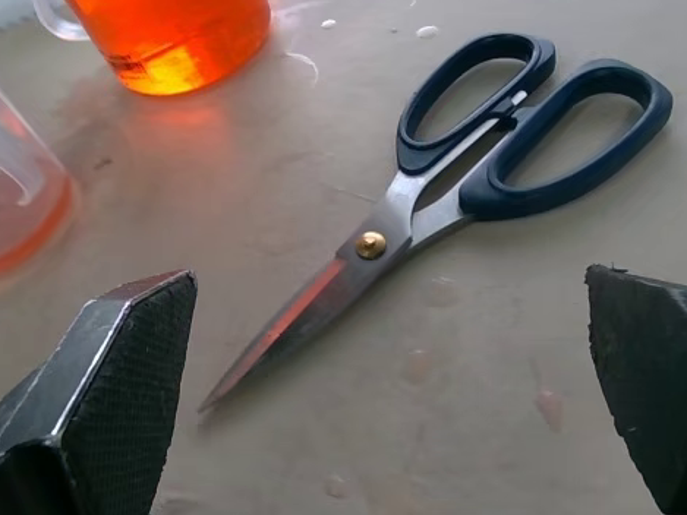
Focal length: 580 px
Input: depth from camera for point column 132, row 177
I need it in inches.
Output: The depth is 8.9 inches.
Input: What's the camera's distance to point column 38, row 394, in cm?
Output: About 6.3 centimetres.
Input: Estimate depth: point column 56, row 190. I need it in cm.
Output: It's about 22.0 centimetres away.
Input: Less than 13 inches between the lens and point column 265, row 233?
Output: Yes
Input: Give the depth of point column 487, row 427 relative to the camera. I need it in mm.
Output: The camera is 134 millimetres from point column 487, row 427.
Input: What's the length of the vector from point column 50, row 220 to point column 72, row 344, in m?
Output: My estimate is 0.167 metres.
